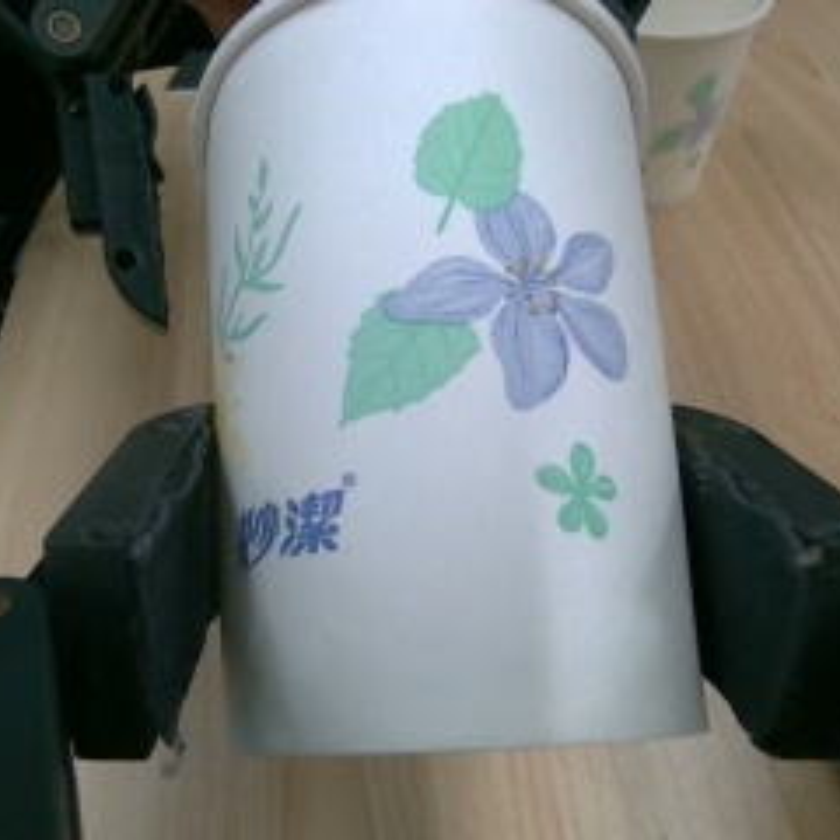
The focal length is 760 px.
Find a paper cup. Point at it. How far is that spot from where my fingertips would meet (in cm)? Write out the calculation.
Where the fingertips would meet: pixel (432, 477), depth ≈ 11.2 cm
Paper cup: pixel (453, 589), depth ≈ 6.5 cm
Forward = object depth − fingertip depth = 6.5 − 11.2 = -4.7 cm
Right of the fingertips ≈ -0.2 cm
Down from the fingertips ≈ 0.6 cm
Distance = √(forward² + right² + down²) = √((-4.7)² + (-0.2)² + 0.6²) = 4.7 cm
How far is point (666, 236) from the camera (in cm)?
31.6
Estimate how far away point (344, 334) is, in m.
0.071
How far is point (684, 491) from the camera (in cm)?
8.2
